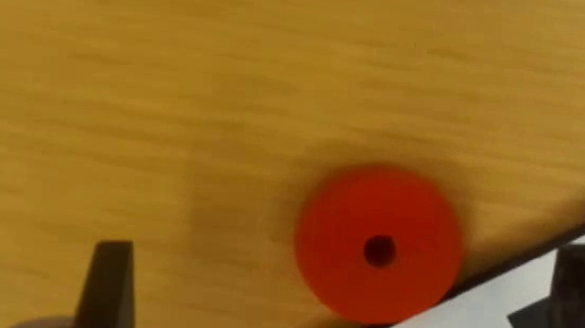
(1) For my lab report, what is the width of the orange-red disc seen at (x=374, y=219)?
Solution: 1.5 inches
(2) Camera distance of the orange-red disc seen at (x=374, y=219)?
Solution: 6.7 inches
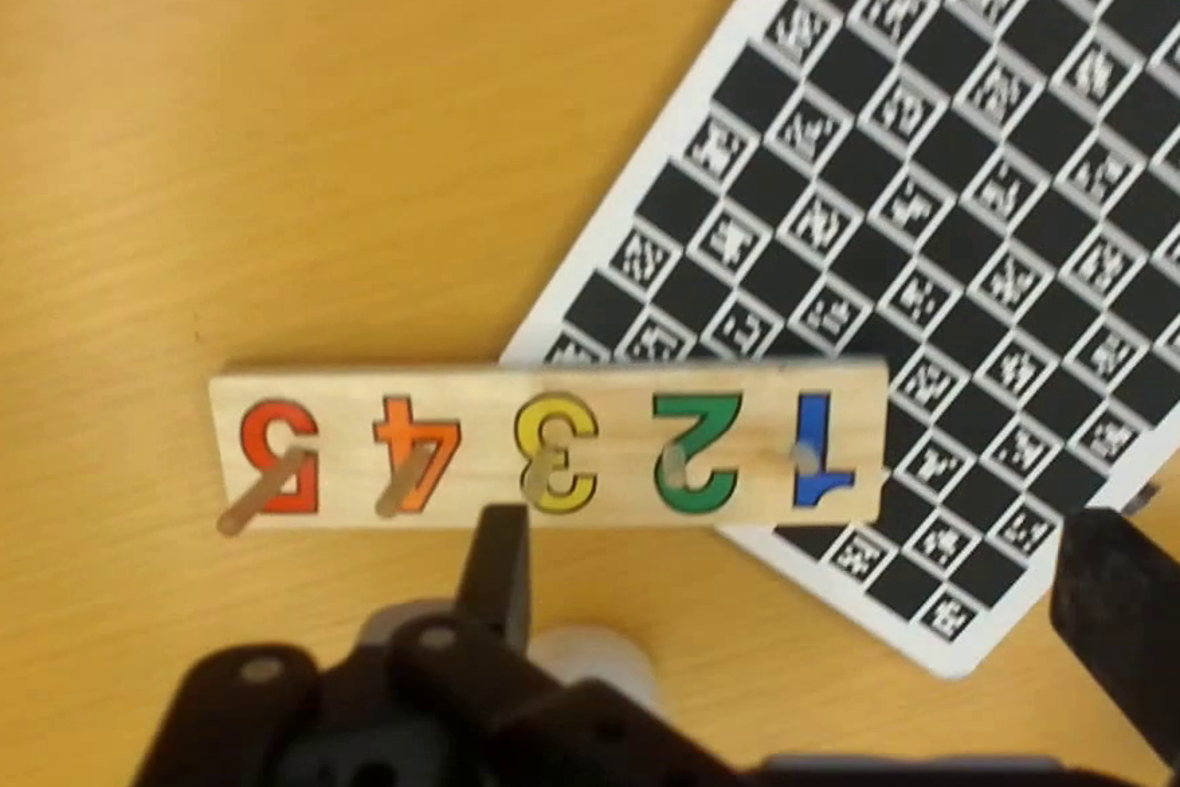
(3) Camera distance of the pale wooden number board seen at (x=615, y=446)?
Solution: 12.4 inches
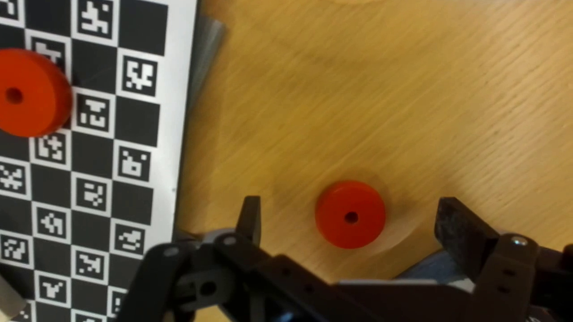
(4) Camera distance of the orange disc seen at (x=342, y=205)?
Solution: 6.6 inches
